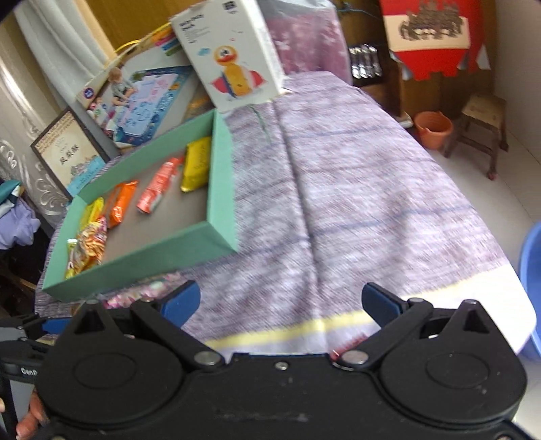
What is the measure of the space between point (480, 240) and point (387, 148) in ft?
0.545

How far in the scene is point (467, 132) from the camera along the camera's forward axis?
83.3 cm

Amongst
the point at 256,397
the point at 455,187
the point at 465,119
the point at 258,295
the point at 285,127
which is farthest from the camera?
the point at 465,119

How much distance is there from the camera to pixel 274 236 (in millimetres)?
254

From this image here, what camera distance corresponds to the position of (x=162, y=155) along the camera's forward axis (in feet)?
1.329

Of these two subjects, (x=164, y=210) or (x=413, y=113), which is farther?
(x=413, y=113)

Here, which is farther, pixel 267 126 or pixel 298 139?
pixel 267 126

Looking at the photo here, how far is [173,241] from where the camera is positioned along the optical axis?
231 mm

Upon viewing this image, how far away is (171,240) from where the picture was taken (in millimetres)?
229

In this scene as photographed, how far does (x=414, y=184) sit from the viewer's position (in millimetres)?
251

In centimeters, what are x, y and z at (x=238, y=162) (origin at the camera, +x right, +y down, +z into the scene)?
(-6.0, -8.8, 35.3)

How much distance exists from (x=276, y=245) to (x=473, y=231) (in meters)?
0.211

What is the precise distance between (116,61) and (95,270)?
0.447m

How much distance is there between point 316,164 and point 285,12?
42.1cm

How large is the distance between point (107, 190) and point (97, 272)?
26.0cm

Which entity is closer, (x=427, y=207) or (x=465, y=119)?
(x=427, y=207)

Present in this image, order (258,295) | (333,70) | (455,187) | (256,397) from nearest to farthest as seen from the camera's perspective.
1. (256,397)
2. (258,295)
3. (455,187)
4. (333,70)

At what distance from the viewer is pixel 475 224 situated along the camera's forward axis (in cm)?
21.2

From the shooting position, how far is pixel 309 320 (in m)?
0.193

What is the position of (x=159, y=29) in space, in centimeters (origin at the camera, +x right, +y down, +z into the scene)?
(-24.6, -39.2, 35.3)

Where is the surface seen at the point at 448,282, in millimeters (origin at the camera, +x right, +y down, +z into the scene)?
(150, 53, 183)

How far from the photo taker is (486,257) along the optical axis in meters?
0.187

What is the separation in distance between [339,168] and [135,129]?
510mm
